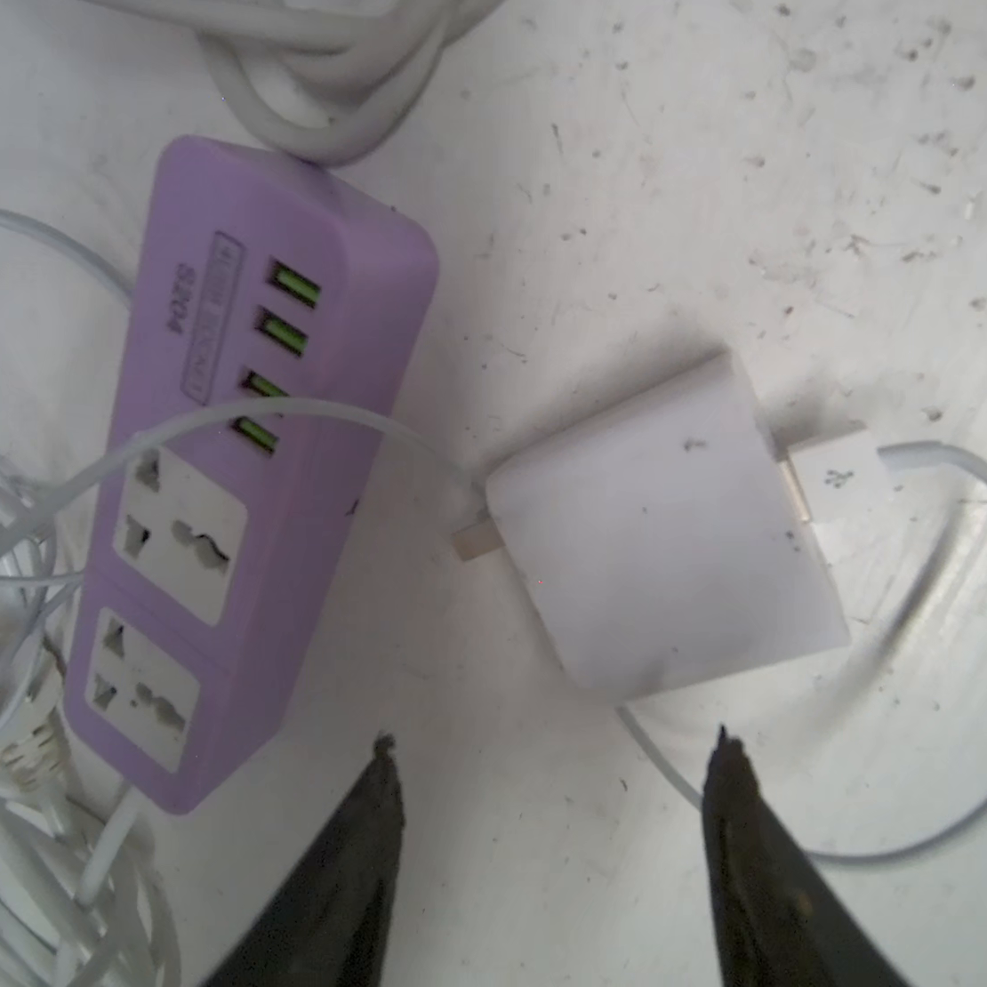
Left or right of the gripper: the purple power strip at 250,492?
left
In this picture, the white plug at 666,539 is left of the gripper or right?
right
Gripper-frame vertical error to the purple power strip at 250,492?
up 2.0 centimetres
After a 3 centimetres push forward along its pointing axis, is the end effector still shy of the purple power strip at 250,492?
yes
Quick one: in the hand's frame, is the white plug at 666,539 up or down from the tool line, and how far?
up 2.6 centimetres
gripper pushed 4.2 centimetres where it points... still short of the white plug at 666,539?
no
